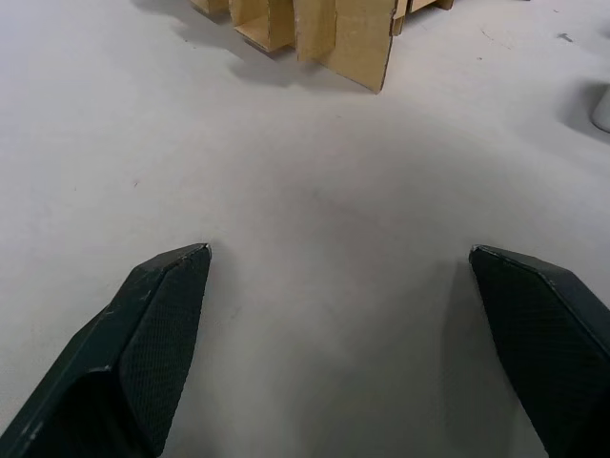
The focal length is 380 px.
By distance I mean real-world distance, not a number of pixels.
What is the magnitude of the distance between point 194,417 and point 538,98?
159 millimetres

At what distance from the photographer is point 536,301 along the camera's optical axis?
7.3cm

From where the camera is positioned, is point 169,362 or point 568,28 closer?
point 169,362

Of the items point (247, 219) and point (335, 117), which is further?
point (335, 117)

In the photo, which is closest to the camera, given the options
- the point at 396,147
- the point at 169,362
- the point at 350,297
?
the point at 169,362

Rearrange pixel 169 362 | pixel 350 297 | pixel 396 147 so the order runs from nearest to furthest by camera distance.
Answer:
pixel 169 362 → pixel 350 297 → pixel 396 147

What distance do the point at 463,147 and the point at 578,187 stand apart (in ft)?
0.118

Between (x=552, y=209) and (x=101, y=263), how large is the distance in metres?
0.129

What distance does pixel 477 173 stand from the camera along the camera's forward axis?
120 millimetres

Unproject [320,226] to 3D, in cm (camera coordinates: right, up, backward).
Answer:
(0.5, 0.1, -10.9)

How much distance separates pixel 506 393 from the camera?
0.082m

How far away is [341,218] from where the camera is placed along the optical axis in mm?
111

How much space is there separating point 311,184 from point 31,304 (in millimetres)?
82

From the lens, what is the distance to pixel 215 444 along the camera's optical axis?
0.077 meters

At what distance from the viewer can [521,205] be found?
0.111 meters

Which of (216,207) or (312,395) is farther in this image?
(216,207)

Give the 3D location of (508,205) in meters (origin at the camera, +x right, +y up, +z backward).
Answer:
(0.061, 0.008, -0.111)

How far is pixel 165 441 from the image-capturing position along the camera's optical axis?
0.229 feet

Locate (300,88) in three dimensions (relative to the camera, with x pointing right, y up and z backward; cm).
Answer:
(-0.1, 5.7, -15.0)

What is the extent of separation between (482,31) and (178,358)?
7.49 inches

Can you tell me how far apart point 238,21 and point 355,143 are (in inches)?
2.80

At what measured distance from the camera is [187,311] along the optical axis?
3.31 inches

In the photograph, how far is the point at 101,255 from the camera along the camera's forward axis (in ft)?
0.338
